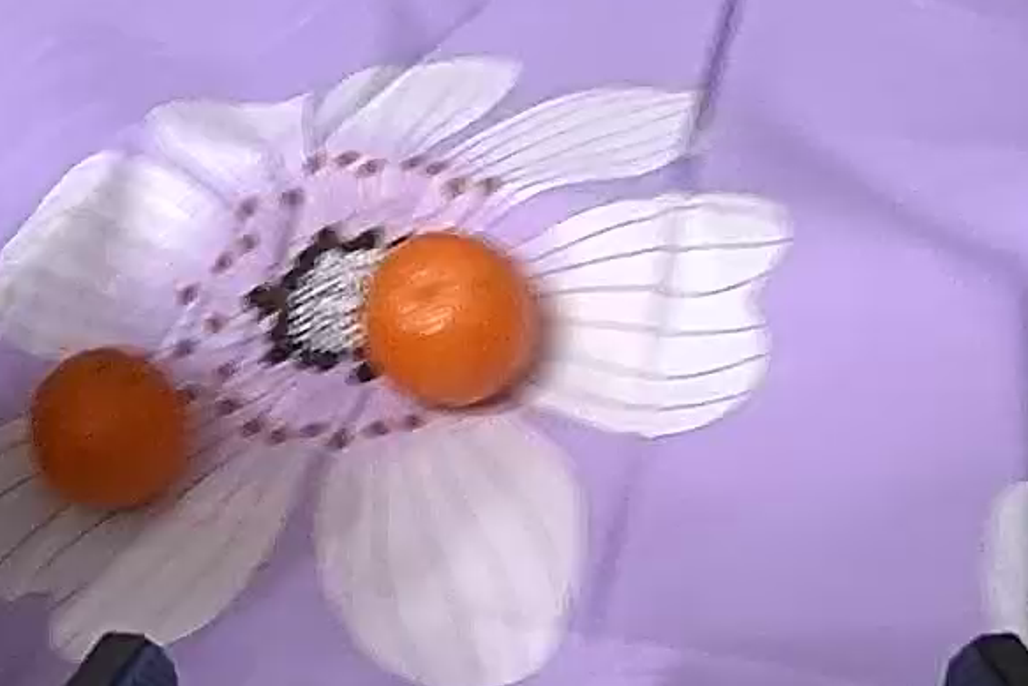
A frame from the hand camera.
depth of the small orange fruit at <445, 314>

10.5 in

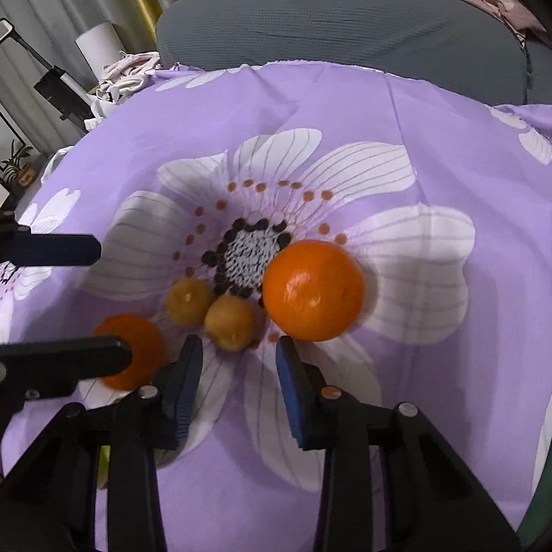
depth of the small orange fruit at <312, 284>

3.9 in

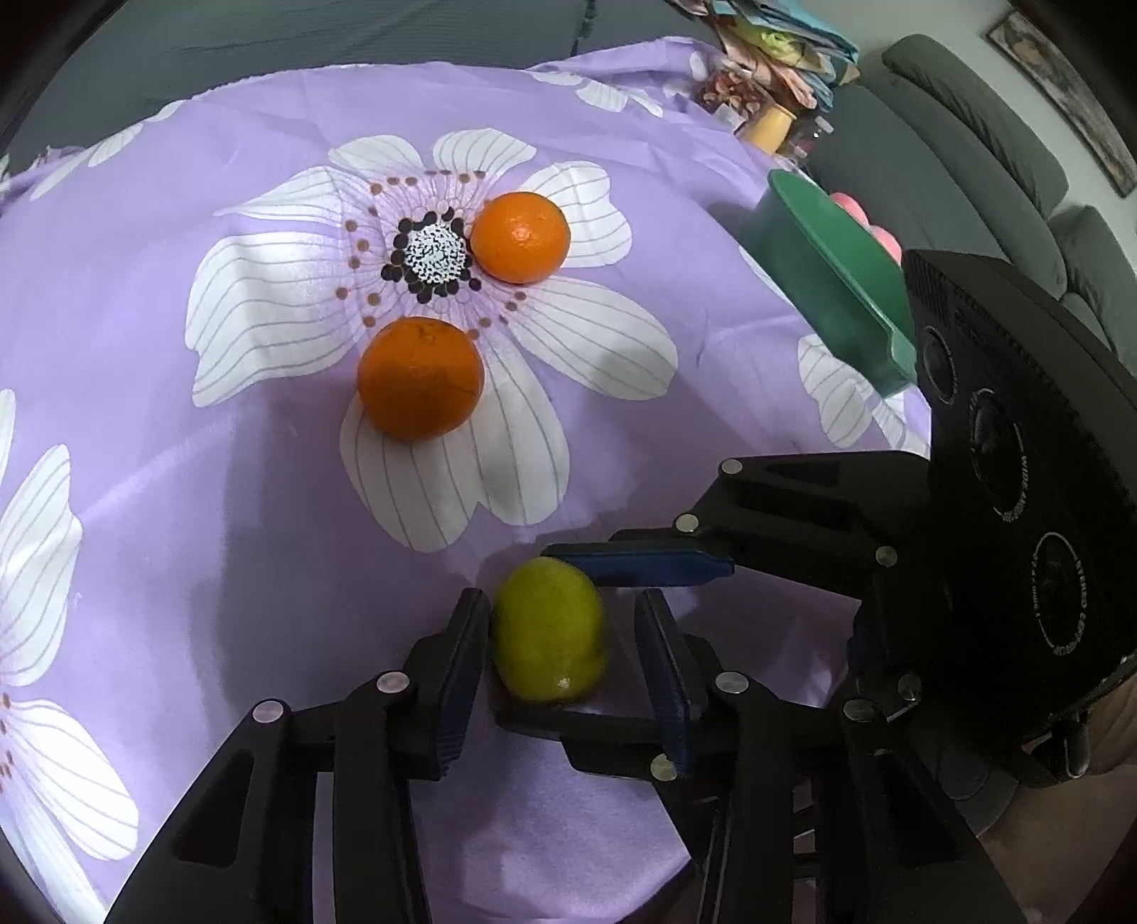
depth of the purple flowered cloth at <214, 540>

3.6 in

